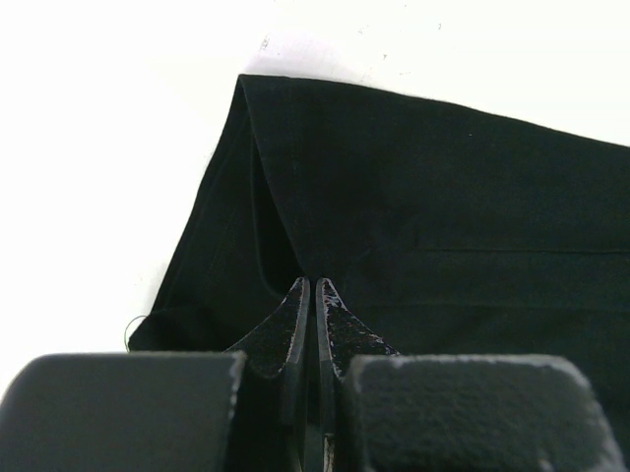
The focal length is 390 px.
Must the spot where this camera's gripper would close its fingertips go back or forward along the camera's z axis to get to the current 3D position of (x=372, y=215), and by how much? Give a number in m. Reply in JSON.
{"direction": "forward", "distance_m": 0.045}

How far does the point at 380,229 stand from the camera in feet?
0.641

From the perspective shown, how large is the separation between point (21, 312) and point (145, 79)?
15.8 cm

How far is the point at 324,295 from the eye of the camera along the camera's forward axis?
12.0cm

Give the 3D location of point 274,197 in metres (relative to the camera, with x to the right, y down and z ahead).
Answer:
(-0.021, -0.022, 0.191)

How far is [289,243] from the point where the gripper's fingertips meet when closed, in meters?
0.051

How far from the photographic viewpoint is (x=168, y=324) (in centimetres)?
19.5

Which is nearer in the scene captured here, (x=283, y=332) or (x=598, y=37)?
(x=283, y=332)

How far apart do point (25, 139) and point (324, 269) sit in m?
0.180

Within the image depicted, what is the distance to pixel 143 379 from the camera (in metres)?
0.032

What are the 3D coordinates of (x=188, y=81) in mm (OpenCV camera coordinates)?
(-66, -83, 199)

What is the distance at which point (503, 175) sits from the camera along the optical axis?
0.615ft

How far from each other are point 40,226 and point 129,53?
110 mm

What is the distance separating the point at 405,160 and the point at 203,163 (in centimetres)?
10.5

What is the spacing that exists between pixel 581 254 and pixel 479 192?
61mm

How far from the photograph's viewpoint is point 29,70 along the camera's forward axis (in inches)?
8.03

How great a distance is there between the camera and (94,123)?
0.206 meters

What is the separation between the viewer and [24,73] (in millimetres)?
205

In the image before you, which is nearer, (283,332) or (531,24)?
(283,332)

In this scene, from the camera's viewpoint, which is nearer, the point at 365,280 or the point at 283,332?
the point at 283,332

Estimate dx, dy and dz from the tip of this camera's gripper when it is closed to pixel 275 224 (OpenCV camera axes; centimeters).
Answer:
(-1.9, -2.6, 4.5)

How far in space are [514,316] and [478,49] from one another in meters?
0.135

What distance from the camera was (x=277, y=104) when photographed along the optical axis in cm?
18.3

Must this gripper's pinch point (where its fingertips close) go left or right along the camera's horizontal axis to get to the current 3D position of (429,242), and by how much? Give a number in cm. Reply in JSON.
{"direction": "right", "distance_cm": 5.8}

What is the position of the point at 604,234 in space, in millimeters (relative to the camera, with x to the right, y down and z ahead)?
(144, -4, 190)
